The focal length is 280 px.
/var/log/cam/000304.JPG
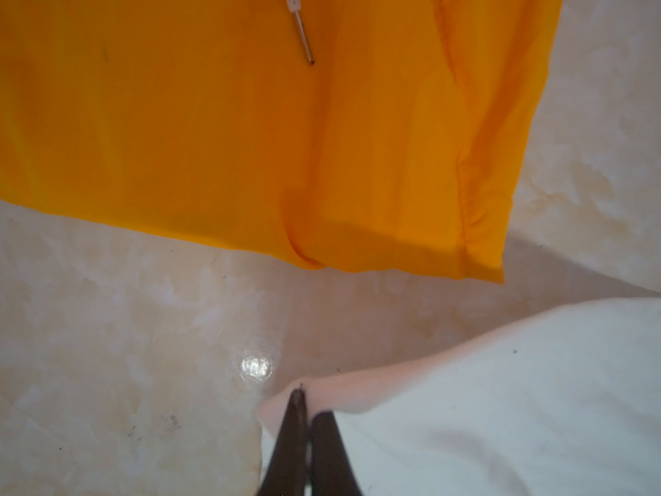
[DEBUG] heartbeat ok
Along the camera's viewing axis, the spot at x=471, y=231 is 0.135 m out.
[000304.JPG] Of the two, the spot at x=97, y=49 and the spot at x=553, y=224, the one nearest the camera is the spot at x=97, y=49.
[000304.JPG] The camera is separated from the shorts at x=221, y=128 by 0.109 m.
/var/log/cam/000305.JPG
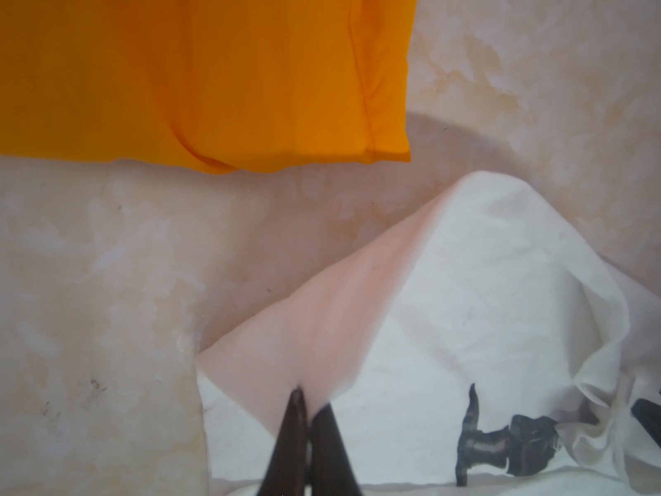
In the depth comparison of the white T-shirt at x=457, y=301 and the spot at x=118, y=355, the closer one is the spot at x=118, y=355.
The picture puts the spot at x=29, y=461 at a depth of 0.163 m.
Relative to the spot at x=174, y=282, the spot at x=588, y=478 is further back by 0.107 m.
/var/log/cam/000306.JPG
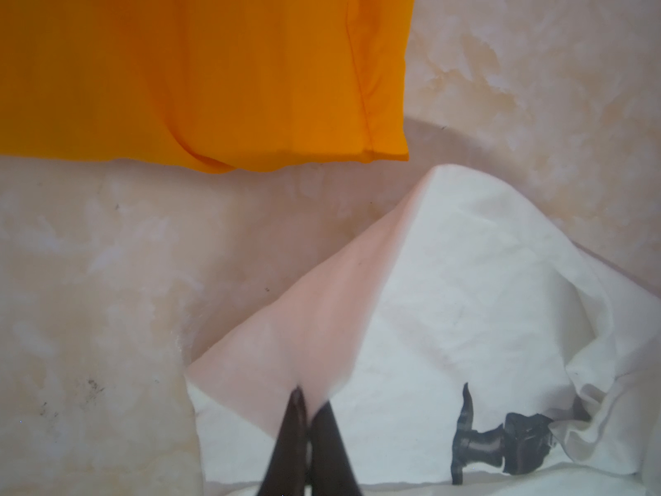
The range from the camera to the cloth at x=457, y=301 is 0.199 m.
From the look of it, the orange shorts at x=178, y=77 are 0.101 m from the camera.
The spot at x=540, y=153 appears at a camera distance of 0.185 m.
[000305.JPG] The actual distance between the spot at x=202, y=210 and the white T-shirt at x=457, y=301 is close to 0.173 m.
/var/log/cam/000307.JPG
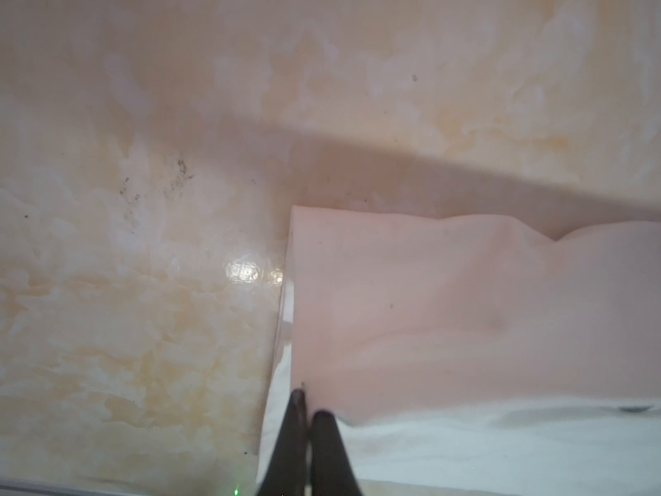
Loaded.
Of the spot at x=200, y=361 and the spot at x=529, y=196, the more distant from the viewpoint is the spot at x=200, y=361.
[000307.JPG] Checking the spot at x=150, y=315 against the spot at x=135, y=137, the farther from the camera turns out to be the spot at x=150, y=315.
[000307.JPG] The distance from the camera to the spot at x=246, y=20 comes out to 0.118 m.
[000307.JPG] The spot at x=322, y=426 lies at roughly 0.075 m from the camera.
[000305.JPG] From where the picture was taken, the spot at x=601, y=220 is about 0.208 m away.
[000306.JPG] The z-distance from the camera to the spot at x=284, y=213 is 0.159 m.
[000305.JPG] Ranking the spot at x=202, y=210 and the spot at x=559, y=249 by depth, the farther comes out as the spot at x=559, y=249.
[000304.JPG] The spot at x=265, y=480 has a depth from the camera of 0.060 m.
